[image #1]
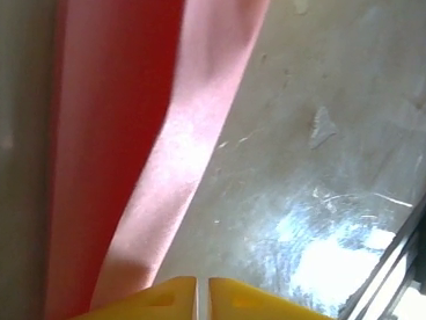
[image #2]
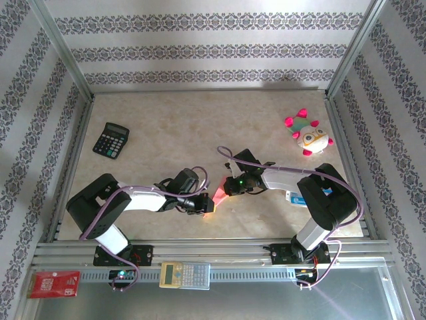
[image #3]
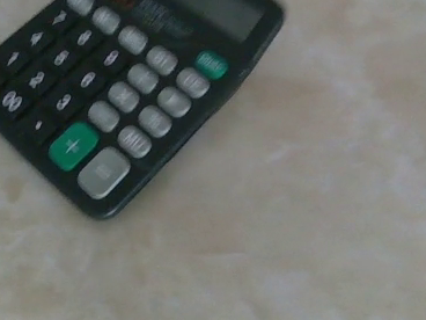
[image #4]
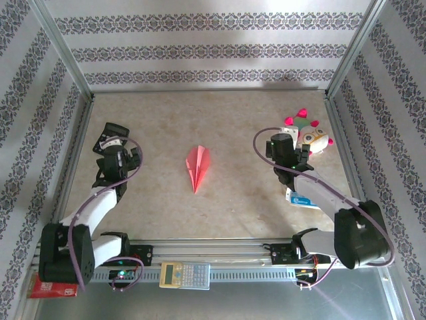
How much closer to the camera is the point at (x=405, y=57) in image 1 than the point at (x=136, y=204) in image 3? 4.1 cm
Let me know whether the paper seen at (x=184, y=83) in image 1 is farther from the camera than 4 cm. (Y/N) Y
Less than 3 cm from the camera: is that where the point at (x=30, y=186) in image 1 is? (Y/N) N
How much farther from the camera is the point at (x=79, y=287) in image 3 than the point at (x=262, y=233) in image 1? 7.2 cm
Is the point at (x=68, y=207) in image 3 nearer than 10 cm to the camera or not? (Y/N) N
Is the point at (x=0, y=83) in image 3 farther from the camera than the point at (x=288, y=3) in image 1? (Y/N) Y
